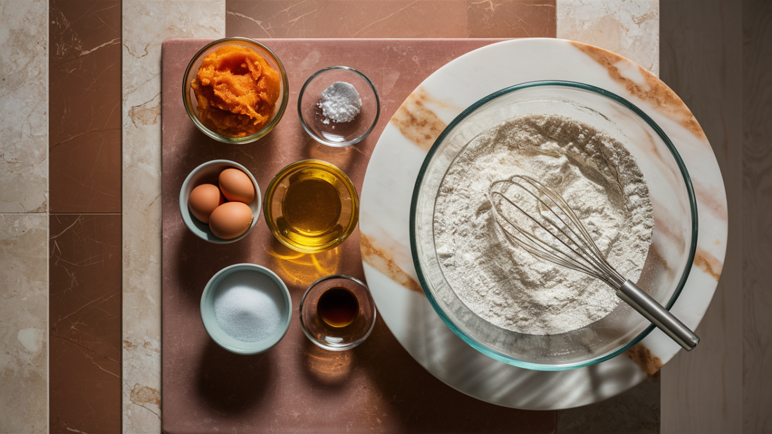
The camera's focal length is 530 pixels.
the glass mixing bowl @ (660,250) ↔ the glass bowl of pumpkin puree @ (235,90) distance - 48.5 cm.
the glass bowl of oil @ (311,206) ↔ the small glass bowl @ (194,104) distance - 18.2 cm.
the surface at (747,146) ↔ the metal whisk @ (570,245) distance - 47.8 cm.
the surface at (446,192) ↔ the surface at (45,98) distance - 54.8 cm.
